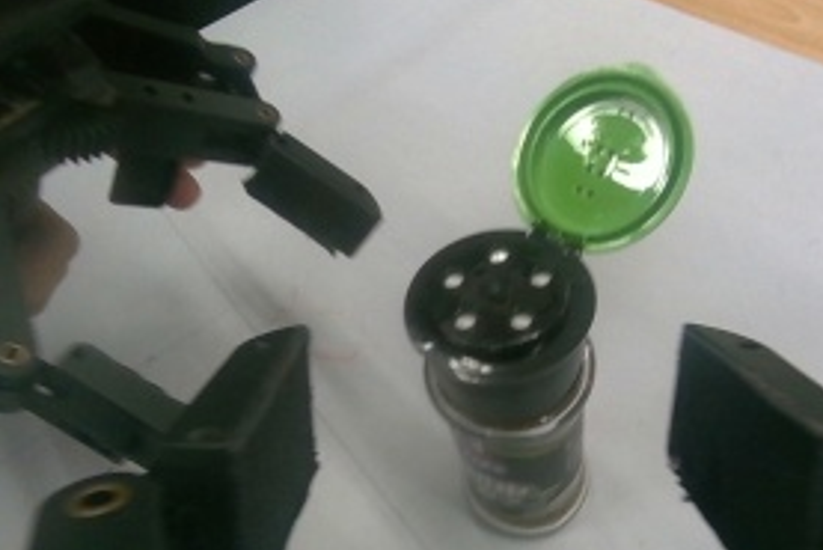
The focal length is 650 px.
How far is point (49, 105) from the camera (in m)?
0.153
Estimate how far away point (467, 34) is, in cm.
38.6
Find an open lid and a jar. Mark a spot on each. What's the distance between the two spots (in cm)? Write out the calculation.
Open lid: at (604, 159), depth: about 14.4 cm
Jar: at (521, 426), depth: about 15.0 cm
Difference in the image plane: about 6.3 cm
Depth difference = 15.0 - 14.4 = 0.6 cm
Straight-line distance = sqrt(difference in the image plane^2 + depth difference^2) = sqrt(6.3^2 + 0.6^2) = 6.3 cm
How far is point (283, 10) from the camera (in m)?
0.438
